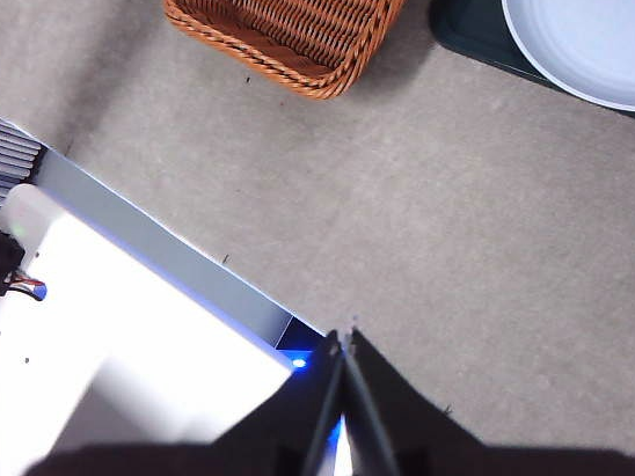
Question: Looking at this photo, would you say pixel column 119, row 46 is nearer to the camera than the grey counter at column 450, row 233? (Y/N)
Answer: N

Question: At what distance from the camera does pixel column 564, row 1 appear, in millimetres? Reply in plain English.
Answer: The distance from the camera to pixel column 564, row 1 is 352 mm.

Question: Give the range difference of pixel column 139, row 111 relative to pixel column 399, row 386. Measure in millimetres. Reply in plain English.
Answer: Taking pixel column 399, row 386 as the reference, pixel column 139, row 111 is farther away by 406 mm.

